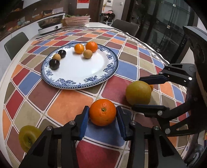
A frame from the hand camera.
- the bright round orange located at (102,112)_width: 4 cm
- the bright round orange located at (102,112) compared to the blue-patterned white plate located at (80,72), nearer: the bright round orange
